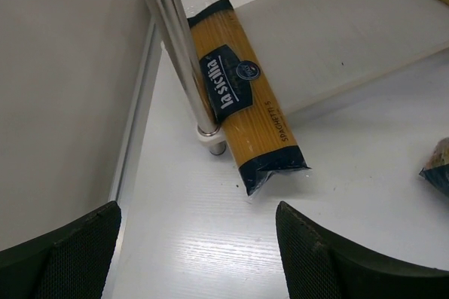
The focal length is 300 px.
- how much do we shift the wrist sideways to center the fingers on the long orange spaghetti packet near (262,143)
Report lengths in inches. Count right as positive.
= 2.6
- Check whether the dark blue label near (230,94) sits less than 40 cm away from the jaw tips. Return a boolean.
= true
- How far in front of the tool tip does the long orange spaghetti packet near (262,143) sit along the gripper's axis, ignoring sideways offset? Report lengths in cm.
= 15.7
